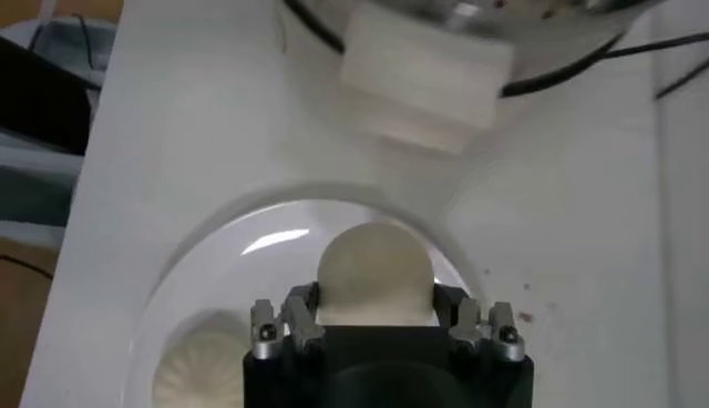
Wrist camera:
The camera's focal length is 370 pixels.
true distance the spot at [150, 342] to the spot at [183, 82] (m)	0.246
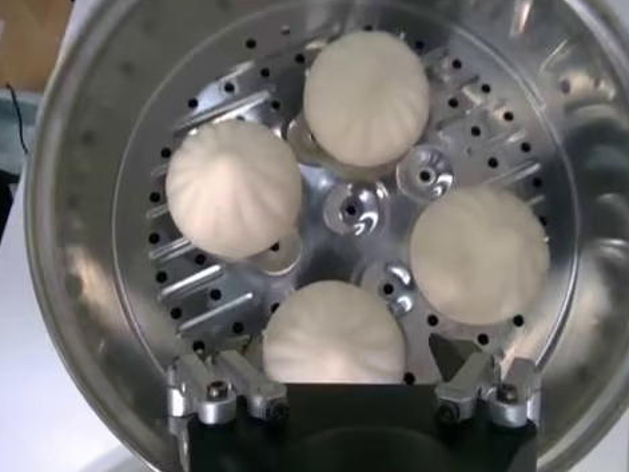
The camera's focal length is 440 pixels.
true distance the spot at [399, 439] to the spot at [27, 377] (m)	0.383
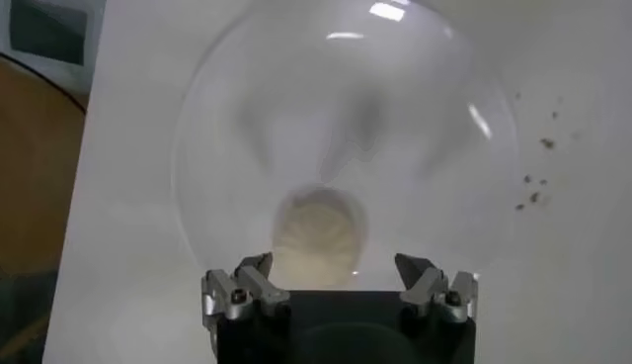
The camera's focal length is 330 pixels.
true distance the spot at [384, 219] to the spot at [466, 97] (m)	0.139
